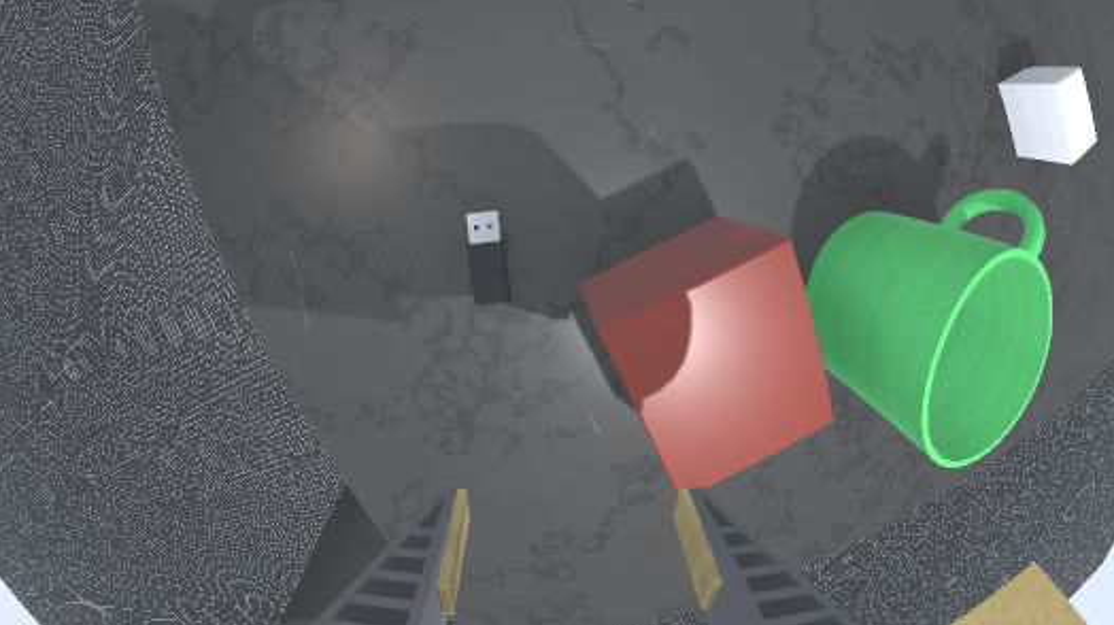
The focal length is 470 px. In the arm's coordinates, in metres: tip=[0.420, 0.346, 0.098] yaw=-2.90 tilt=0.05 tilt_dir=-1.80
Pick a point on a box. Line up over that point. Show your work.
Box: at (715, 347)
Spot straight below the gripper: (556, 363)
Gap right in the picture ≈ 0.044 m
Gap up in the picture ≈ 0.032 m
Picture right, in the arm's axes = (cos(yaw), sin(yaw)) = (cos(-2.90), sin(-2.90)) = (-0.971, -0.239)
Picture up, in the arm's axes = (-sin(yaw), cos(yaw)) = (0.239, -0.971)
Move = gap right × picture right + gap up × picture up = 0.044 × (-0.971, -0.239) + 0.032 × (0.239, -0.971) = (-0.035, -0.042) m
Goal = tip + move = (0.420, 0.346) + (-0.035, -0.042) = (0.385, 0.304) m
Distance to move = √((-0.035)² + (-0.042)²) = 0.055 m
Lined up before moving (within 0.02 m)? 0.055 ≥ 0.02, so no
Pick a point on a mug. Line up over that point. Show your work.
Mug: at (908, 311)
Spot straight below the gripper: (556, 363)
Gap right in the picture ≈ 0.117 m
Gap up in the picture ≈ 0.049 m
Picture right, in the arm's axes = (cos(yaw), sin(yaw)) = (cos(-2.90), sin(-2.90)) = (-0.971, -0.239)
Picture up, in the arm's axes = (-sin(yaw), cos(yaw)) = (0.239, -0.971)
Move = gap right × picture right + gap up × picture up = 0.117 × (-0.971, -0.239) + 0.049 × (0.239, -0.971) = (-0.102, -0.076) m
Goal = tip + move = (0.420, 0.346) + (-0.102, -0.076) = (0.318, 0.270) m
Distance to move = √((-0.102)² + (-0.076)²) = 0.127 m
Lined up before moving (within 0.02 m)? 0.127 ≥ 0.02, so no
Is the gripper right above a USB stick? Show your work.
USB stick: at (487, 258)
Spot straight below the gripper: (556, 363)
Gap right in the picture ≈ -0.029 m
Gap up in the picture ≈ 0.047 m
Picture right, in the arm's axes = (cos(yaw), sin(yaw)) = (cos(-2.90), sin(-2.90)) = (-0.971, -0.239)
Picture up, in the arm's axes = (-sin(yaw), cos(yaw)) = (0.239, -0.971)
Move = gap right × picture right + gap up × picture up = -0.029 × (-0.971, -0.239) + 0.047 × (0.239, -0.971) = (0.039, -0.039) m
Goal = tip + move = (0.420, 0.346) + (0.039, -0.039) = (0.459, 0.307) m
Distance to move = √(0.039² + (-0.039)²) = 0.055 m
Lined up (within 0.02 m)? 0.055 ≥ 0.02, so no
